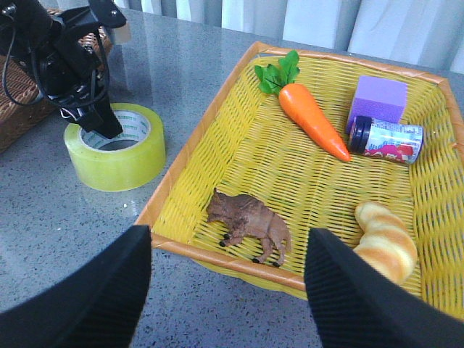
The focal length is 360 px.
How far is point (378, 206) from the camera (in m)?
0.360
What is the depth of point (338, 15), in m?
0.656
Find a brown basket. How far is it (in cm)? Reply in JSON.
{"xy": [18, 119], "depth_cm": 44.4}
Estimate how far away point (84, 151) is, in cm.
38.9
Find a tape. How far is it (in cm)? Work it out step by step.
Location: (119, 163)
Opposite edges: (73, 165), (162, 130)
Span in pixels = sqrt((162 - 73)^2 + (165 - 130)^2) = 96 px
True span ≈ 10.6 cm
Depth = focal length * true span / span in pixels = 360 * 10.6 / 96 = 39.8 cm
